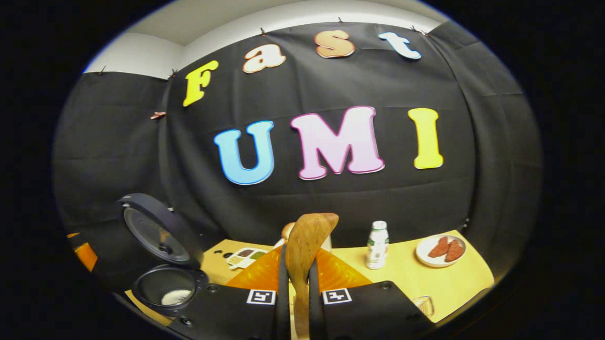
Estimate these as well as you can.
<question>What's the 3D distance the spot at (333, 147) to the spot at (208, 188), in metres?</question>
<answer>It's about 0.667 m.</answer>
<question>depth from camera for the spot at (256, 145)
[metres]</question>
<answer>Somewhere near 0.744 m.</answer>
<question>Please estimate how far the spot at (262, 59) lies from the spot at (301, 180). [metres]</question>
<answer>approx 0.783 m</answer>
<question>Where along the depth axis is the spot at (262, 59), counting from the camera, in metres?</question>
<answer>That's 0.713 m.</answer>
